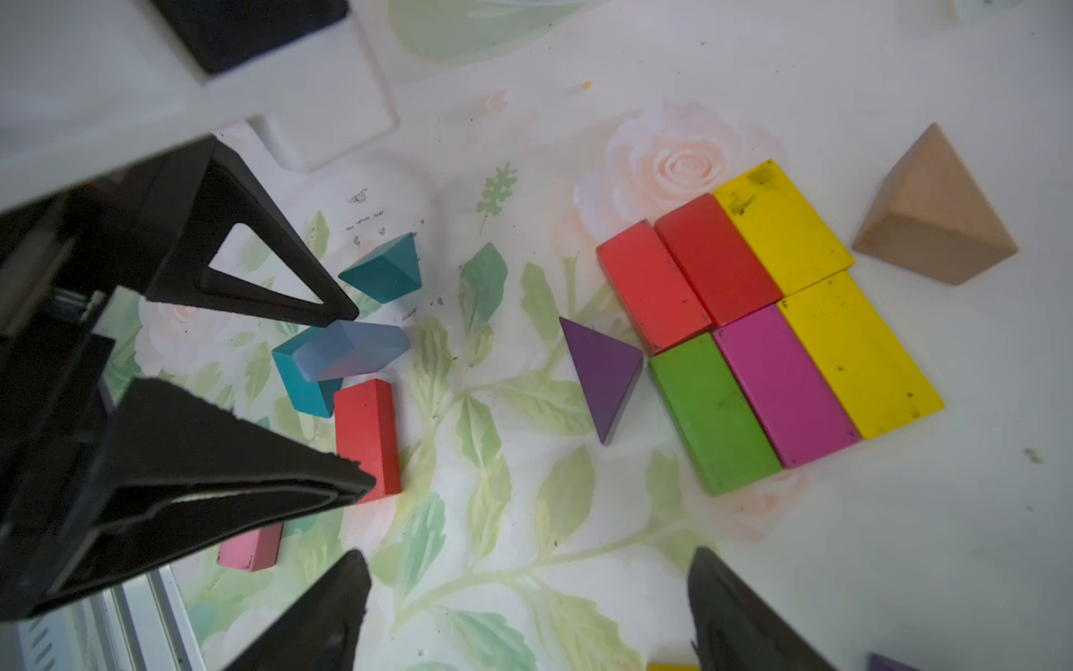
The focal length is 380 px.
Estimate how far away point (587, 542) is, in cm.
17.6
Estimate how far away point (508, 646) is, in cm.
17.5
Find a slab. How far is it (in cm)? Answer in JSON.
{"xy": [799, 411], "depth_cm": 15.3}
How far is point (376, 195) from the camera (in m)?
0.265
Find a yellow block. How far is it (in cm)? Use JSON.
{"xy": [881, 387], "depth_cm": 14.7}
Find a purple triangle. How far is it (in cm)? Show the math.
Pixel: (609, 362)
Edges: (580, 381), (642, 360)
Apparent size = sqrt((642 - 580)^2 + (381 - 360)^2) = 65 px
True size: about 2.8 cm
Depth = focal length * true size / apparent size = 380 * 2.8 / 65 = 16.4 cm
